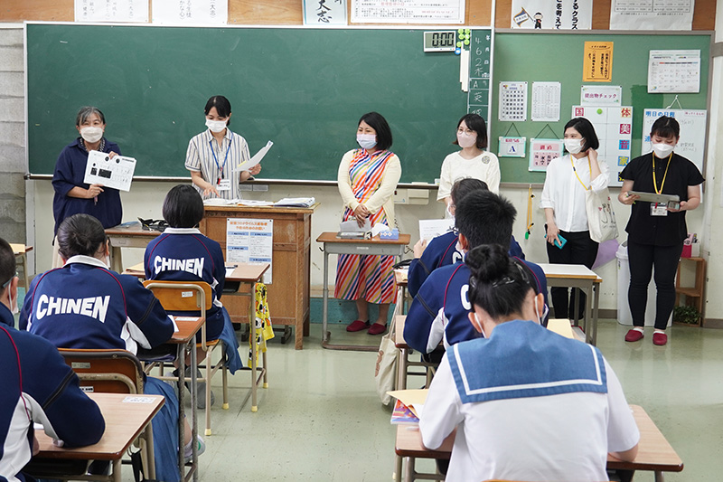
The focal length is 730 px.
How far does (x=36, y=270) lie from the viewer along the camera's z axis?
619 centimetres

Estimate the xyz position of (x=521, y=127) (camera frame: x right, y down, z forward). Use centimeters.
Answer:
(125, -88, 572)

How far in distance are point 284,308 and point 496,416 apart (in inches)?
142

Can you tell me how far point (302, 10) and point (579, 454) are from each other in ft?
15.9

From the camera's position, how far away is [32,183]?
6.01m

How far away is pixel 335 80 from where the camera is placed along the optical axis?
570cm

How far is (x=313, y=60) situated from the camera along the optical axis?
18.6ft

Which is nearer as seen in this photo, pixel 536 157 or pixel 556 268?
pixel 556 268

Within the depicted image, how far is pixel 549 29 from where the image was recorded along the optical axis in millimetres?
5598

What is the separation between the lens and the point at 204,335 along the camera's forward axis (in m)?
3.30

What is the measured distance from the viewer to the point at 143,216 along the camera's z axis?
6043 millimetres

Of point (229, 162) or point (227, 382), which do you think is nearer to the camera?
point (227, 382)

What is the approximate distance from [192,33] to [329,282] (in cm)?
226

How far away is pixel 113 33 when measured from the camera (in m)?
5.73

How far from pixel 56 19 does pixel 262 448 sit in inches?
164

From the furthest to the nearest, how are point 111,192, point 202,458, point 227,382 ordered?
1. point 111,192
2. point 227,382
3. point 202,458

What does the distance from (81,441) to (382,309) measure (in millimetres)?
3747

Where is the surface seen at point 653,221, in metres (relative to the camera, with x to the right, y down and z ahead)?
(2.07, -0.14, 5.17)

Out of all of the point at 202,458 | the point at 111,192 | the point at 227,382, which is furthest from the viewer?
the point at 111,192

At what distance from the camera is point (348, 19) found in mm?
5645

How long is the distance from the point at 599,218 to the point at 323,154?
2.14m

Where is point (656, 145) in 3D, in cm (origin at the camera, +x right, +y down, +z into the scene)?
(203, -66, 504)

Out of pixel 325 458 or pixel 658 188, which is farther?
pixel 658 188
